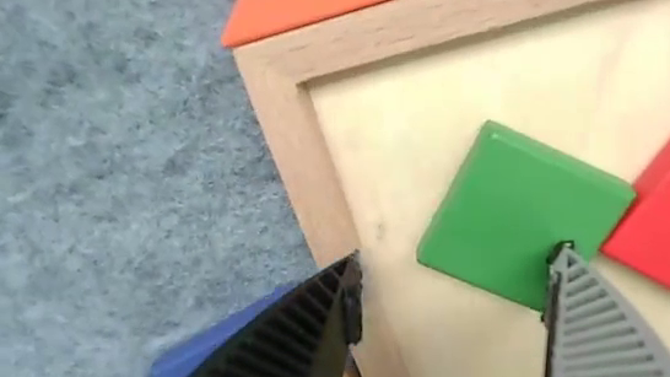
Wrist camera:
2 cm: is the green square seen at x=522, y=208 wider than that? Yes.
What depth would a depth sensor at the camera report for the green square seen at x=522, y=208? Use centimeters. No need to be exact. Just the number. 12
